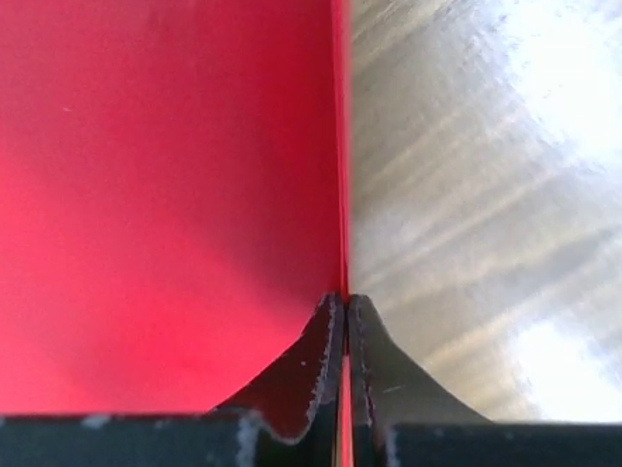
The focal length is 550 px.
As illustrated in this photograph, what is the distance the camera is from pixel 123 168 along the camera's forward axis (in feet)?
0.554

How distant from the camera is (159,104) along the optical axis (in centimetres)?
15.8

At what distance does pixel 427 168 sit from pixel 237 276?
0.069 meters

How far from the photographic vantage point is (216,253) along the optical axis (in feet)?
0.579

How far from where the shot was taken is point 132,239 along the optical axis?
7.05 inches

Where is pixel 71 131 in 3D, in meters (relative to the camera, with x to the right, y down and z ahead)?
(-0.070, -0.029, 0.167)

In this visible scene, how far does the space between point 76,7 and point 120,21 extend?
0.039 ft

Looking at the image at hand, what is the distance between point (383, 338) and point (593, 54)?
4.06 inches

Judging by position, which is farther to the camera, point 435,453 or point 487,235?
point 487,235

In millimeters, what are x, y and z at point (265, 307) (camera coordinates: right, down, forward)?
(-15, 25, 183)

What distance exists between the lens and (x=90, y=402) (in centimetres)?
21.6

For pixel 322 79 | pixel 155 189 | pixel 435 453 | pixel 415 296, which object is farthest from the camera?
pixel 415 296

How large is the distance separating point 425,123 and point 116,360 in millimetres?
138

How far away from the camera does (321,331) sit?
120 mm

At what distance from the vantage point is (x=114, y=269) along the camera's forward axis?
0.185m

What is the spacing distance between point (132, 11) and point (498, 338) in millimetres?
159

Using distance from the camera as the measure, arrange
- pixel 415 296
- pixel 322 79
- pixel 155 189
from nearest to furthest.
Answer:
1. pixel 322 79
2. pixel 155 189
3. pixel 415 296

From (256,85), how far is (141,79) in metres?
0.032

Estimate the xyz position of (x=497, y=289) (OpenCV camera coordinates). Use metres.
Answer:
(0.066, 0.020, 0.190)

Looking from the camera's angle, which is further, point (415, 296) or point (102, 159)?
point (415, 296)

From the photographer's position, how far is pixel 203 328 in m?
0.190

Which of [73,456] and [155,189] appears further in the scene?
[155,189]

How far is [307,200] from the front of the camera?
16.4 centimetres
